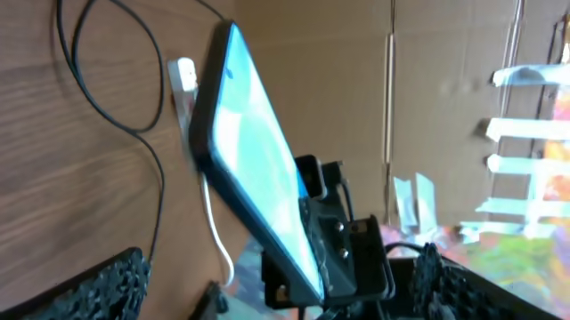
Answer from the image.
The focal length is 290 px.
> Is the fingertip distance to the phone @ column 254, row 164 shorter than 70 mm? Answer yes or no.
yes
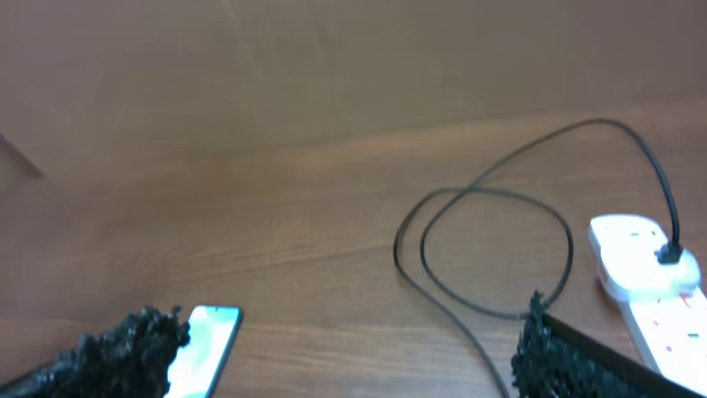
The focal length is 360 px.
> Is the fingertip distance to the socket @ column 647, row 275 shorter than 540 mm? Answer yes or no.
yes
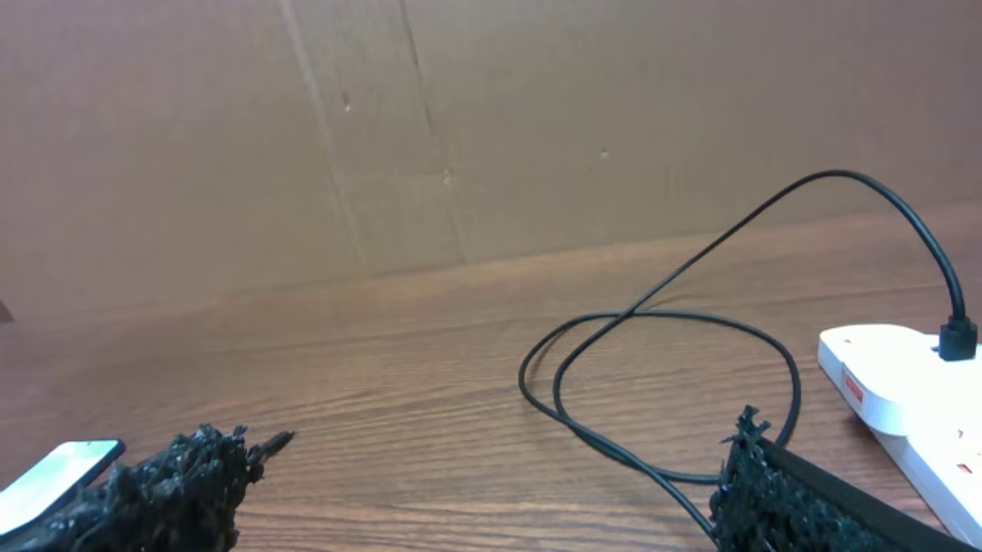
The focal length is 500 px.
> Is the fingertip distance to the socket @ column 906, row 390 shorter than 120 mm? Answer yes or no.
no
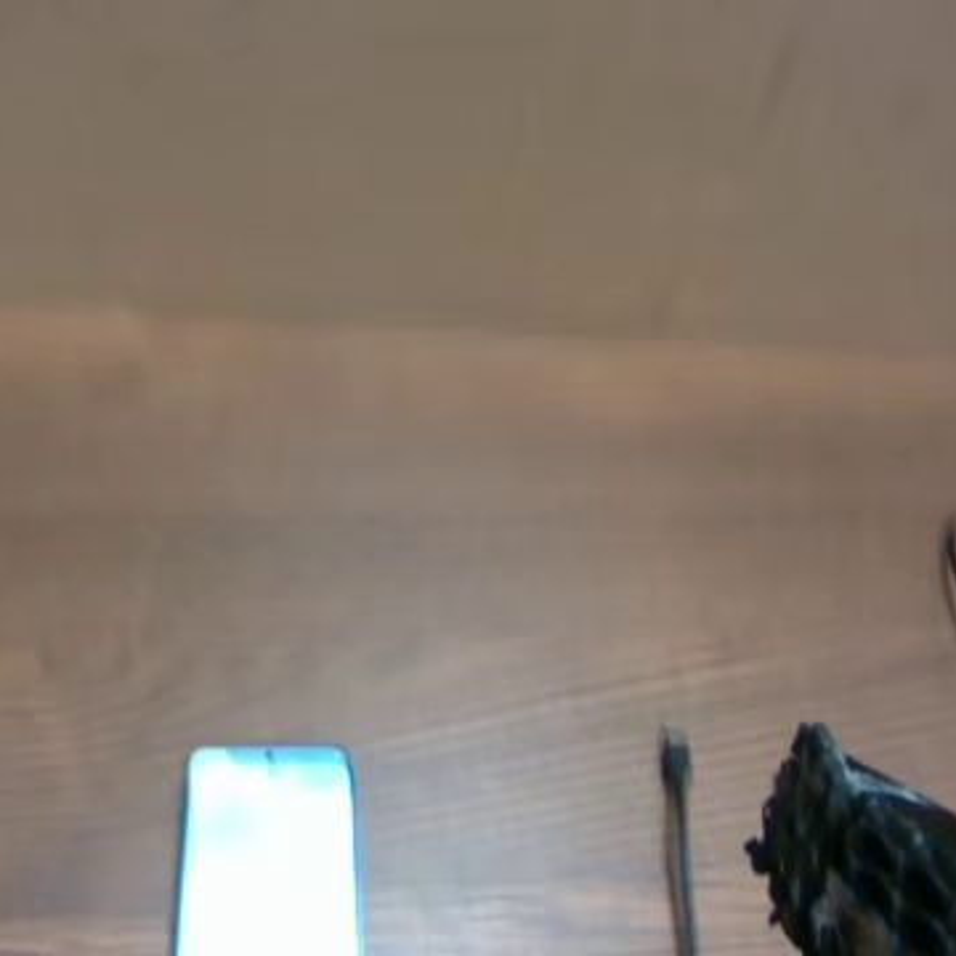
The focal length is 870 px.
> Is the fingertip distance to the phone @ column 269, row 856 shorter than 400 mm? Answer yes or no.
yes
